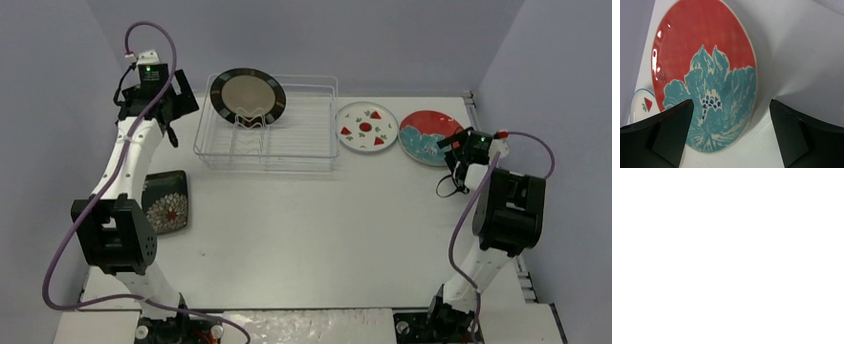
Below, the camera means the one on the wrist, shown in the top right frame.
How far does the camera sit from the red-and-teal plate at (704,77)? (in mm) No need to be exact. Roughly 199 mm.
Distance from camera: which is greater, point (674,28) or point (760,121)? Point (674,28).
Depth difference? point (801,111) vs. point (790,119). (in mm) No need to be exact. Roughly 40 mm.
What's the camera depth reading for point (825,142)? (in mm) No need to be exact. Roughly 60 mm.
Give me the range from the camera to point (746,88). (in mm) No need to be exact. Roughly 153 mm.
